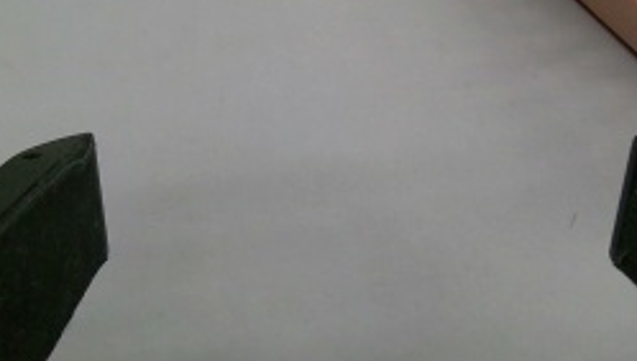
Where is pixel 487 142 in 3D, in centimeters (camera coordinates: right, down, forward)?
(4.9, -1.1, 16.4)

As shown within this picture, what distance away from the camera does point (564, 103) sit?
176mm

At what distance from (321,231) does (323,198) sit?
0.01 m

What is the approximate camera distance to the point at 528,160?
0.526 ft

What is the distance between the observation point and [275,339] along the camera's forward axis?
125mm

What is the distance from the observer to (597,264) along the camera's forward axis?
0.14 metres

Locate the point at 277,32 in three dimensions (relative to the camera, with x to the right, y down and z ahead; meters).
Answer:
(-0.015, -0.054, 0.198)

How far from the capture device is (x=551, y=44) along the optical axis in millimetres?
195

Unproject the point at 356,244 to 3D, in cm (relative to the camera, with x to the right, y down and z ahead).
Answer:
(0.9, 1.6, 14.1)

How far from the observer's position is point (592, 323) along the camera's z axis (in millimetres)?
128

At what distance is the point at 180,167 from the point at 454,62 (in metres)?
0.10

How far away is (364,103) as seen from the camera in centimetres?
17.4

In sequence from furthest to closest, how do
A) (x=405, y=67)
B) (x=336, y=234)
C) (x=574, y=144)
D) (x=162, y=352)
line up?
(x=405, y=67)
(x=574, y=144)
(x=336, y=234)
(x=162, y=352)

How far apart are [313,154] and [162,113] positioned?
49mm

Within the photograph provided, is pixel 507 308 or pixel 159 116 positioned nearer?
pixel 507 308

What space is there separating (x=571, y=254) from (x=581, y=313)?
0.02 m

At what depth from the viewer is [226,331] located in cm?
12.5

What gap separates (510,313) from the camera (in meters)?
0.13

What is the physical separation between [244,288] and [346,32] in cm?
10.7

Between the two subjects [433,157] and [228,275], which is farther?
[433,157]

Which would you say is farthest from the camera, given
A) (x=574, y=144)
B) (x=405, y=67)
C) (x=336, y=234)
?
(x=405, y=67)

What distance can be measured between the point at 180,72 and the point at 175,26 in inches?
1.03

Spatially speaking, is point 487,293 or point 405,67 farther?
point 405,67
